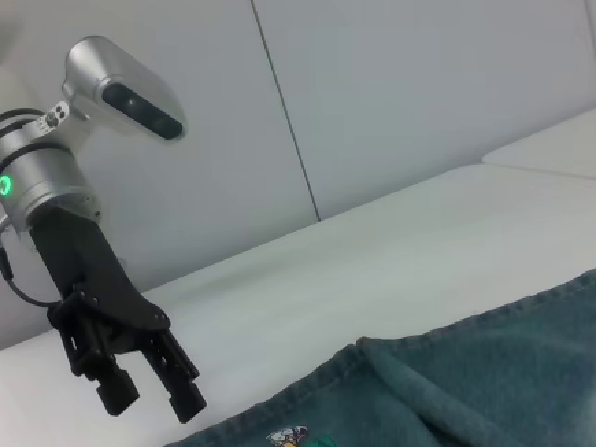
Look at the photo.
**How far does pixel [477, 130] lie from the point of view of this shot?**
99.1 cm

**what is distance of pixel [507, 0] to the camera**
96.2 cm

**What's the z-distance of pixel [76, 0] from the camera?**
82.4 cm

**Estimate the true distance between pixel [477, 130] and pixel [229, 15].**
32.5 cm

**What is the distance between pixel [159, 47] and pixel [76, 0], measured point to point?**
9.3 cm

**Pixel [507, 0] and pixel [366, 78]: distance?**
18.8 cm

